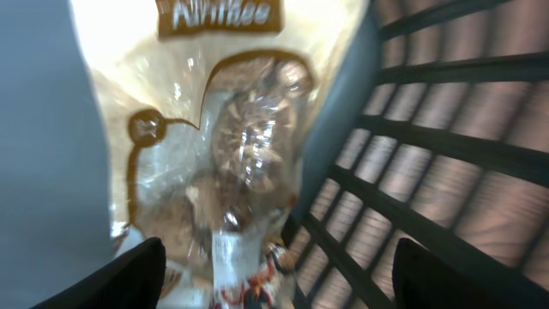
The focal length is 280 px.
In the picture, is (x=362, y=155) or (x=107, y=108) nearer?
(x=107, y=108)

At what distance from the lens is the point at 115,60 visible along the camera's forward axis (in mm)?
177

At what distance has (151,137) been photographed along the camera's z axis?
0.187m

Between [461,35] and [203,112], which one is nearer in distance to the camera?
[203,112]

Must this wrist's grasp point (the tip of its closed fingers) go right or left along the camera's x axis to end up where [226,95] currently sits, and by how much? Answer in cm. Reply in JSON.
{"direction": "left", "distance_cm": 3.2}

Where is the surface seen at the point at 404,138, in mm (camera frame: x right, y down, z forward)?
(102, -13, 220)

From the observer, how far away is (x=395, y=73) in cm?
21.5

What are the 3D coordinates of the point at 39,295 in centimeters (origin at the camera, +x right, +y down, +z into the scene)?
(-18.0, 10.7, 21.0)

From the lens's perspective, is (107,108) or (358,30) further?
(358,30)

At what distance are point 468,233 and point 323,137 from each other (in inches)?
5.64

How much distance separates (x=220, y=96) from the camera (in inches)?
7.39

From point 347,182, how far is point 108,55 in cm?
19.1

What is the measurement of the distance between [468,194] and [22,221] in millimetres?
344

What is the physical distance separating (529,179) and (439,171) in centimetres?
7.2

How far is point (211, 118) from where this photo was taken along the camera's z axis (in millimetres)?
187

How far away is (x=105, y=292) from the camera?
6.3 cm

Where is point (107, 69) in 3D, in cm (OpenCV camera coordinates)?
(-10.9, -5.6, 17.9)

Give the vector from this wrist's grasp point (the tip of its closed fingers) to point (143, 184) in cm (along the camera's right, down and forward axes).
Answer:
(-8.8, -1.4, 9.2)

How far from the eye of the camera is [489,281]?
0.225m

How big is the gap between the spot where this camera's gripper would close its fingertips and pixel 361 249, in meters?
0.155

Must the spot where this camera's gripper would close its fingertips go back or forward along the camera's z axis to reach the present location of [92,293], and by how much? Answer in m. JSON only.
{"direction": "back", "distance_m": 0.036}

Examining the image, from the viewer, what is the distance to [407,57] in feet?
0.700

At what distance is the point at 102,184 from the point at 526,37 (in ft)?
1.101

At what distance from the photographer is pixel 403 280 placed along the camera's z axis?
0.086 meters

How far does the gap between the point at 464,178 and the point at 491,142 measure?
0.035 m
